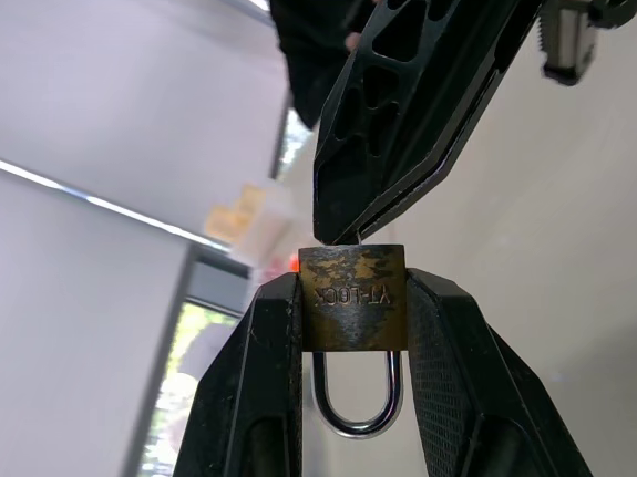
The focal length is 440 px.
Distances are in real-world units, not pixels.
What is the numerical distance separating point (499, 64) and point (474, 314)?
0.05 meters

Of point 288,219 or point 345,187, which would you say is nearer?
point 345,187

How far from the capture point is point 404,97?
8.2 cm

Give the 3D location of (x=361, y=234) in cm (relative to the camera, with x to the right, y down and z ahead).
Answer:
(1.1, -0.1, 10.9)

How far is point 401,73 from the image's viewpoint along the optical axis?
0.269 ft

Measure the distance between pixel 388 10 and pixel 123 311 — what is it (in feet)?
2.67

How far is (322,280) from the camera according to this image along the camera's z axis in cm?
9.6

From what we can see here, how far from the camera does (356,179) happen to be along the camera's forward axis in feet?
0.33

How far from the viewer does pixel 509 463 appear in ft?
0.19

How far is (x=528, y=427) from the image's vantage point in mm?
56

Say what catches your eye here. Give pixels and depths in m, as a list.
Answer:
- brass padlock (351, 297): 0.095 m

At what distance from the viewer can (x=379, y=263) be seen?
0.311ft

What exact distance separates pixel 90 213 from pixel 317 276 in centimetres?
94.4

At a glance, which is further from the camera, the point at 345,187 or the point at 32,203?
the point at 32,203

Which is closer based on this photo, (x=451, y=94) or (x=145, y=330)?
(x=451, y=94)

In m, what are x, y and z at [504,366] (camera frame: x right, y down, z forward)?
(0.027, 0.019, 0.064)

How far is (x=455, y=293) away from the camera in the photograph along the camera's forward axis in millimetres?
79
